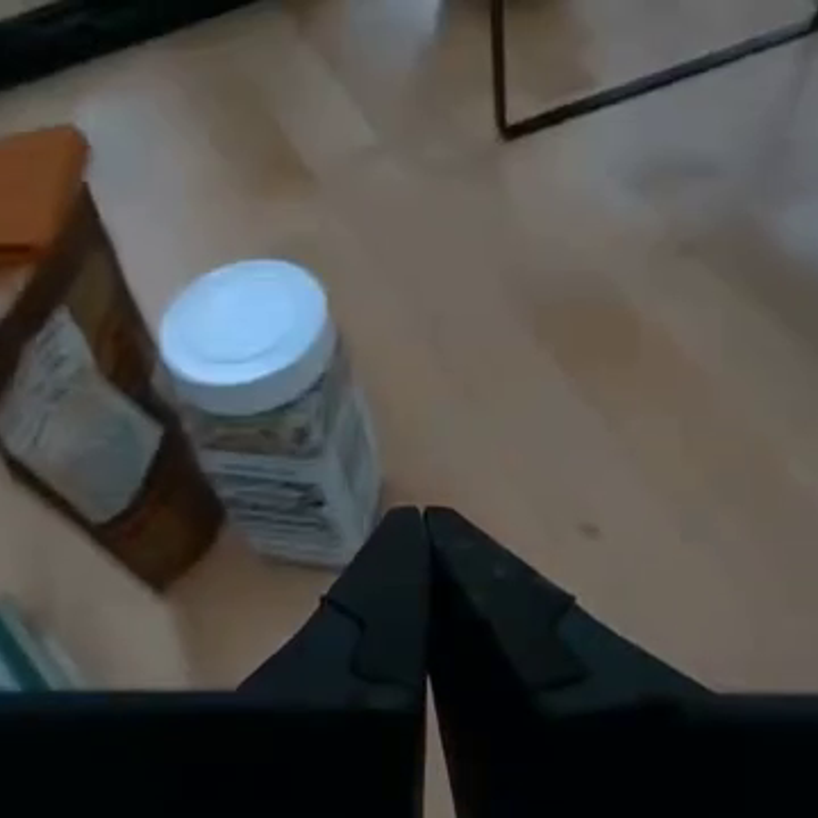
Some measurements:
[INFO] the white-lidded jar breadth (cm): 4.9
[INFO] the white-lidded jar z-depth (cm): 18.8
